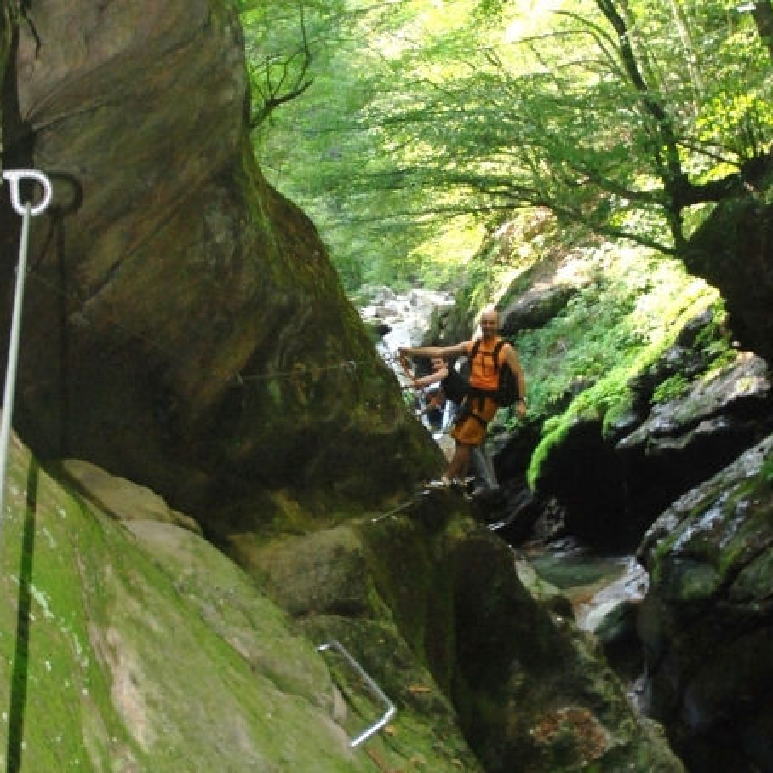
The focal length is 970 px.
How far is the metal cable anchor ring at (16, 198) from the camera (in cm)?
292.8
